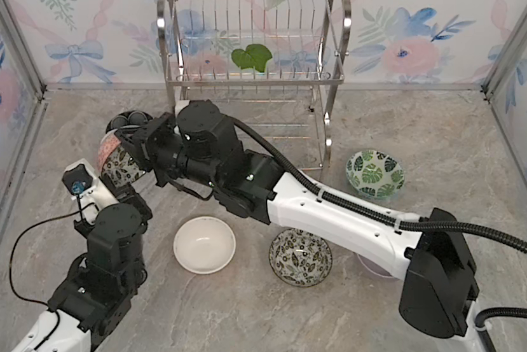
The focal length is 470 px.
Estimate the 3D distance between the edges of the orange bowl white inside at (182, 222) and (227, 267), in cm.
12.1
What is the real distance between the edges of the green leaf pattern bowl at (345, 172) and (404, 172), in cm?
12.4
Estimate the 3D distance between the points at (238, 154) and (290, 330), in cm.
40.2
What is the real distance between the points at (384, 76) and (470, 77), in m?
0.23
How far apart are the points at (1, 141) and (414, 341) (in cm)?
96.2
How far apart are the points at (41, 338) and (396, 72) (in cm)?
103.7
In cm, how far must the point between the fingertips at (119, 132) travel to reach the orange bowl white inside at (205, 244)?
30.8
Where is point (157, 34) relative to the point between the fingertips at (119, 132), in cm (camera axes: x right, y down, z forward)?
5.4, -16.4, 4.2
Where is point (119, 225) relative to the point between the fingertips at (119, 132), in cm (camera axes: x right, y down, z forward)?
4.2, 11.6, -16.5
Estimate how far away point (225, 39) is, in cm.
116.6
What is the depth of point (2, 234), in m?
0.99
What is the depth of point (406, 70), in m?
1.24
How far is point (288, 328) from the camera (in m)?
0.85
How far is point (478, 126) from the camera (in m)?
1.15
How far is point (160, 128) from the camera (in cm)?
67.8
